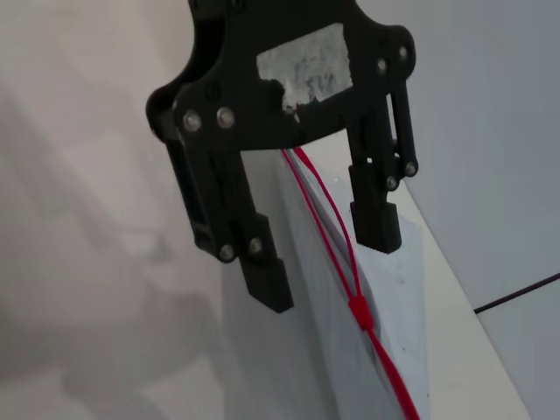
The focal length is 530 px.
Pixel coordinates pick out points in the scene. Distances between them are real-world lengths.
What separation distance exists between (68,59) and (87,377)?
0.193 meters

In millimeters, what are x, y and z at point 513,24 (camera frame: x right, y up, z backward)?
(183, 151, -431)

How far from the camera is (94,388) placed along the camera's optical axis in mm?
249

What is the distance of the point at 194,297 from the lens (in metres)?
0.302

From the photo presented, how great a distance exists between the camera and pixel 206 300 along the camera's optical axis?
12.01 inches

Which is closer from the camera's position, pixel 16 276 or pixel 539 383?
pixel 16 276

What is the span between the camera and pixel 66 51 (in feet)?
1.091

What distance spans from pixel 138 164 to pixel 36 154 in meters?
0.057

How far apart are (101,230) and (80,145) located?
0.178 ft

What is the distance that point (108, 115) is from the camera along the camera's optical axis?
1.073 feet

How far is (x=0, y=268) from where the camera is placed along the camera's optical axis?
25.0cm

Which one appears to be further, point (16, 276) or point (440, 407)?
point (440, 407)

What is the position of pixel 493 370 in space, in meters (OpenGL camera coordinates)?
(0.166, -0.128, -0.428)

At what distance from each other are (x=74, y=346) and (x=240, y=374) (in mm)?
90

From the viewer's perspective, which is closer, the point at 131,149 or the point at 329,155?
the point at 131,149

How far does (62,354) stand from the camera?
248 mm

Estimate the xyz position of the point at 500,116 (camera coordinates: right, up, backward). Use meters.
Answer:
(0.176, 0.078, -0.440)

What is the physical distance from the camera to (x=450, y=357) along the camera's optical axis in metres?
0.406

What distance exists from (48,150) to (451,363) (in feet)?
1.035

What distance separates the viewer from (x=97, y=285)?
27.2 centimetres

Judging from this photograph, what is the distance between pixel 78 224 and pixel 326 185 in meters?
0.201
